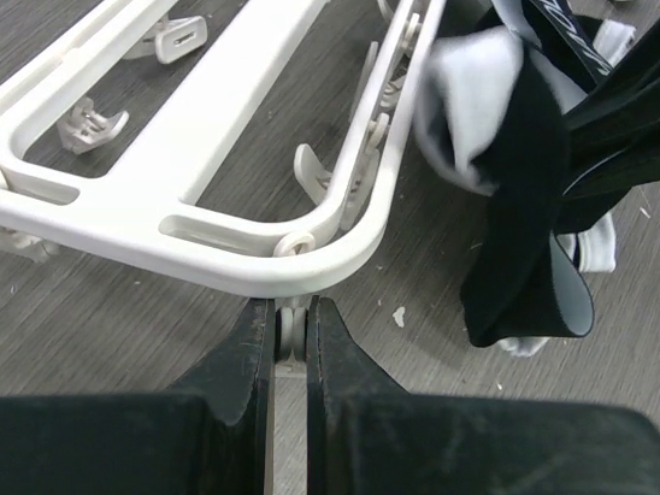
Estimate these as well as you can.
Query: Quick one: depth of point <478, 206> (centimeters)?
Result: 30.5cm
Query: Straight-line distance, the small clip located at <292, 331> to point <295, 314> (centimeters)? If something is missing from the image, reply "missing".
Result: 1.8cm
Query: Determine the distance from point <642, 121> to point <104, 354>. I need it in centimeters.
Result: 21.7cm
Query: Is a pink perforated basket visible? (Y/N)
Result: N
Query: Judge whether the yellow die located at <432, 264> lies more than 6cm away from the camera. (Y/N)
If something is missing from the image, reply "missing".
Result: missing
